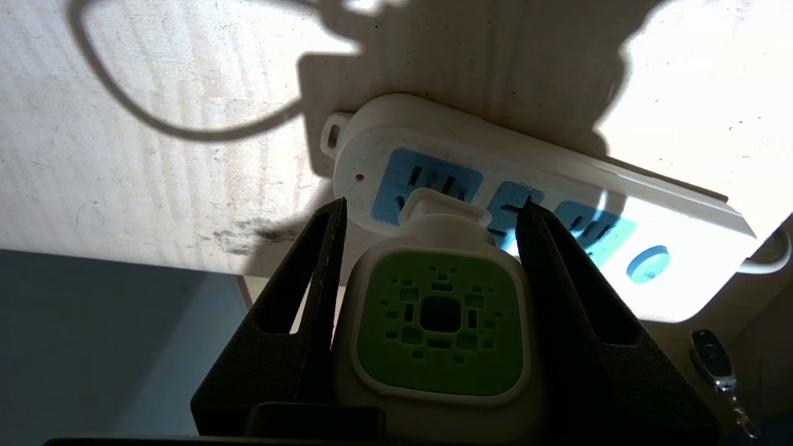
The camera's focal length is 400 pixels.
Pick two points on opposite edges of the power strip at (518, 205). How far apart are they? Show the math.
Physical size ≈ 18.7 cm
Edge pixels: (321, 140), (730, 276)
Size in the image = √((730 − 321)² + (276 − 140)²) = 431 px
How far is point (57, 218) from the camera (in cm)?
21.3
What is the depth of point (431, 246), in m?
0.098
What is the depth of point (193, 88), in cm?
16.4
